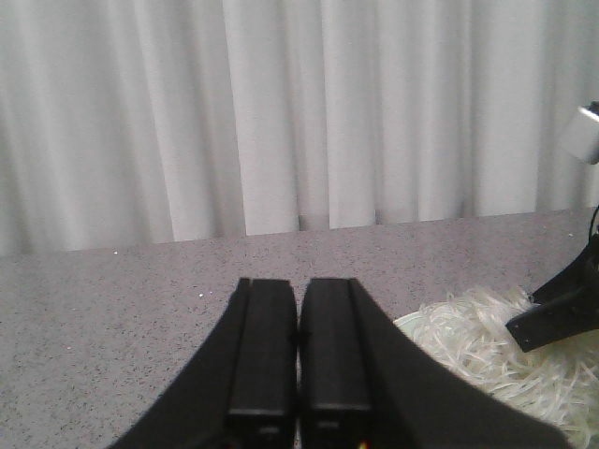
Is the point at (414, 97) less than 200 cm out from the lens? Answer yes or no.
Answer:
yes
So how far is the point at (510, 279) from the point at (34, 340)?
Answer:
It comes to 52.0 cm.
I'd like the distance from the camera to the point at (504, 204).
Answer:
71.8 cm, roughly.
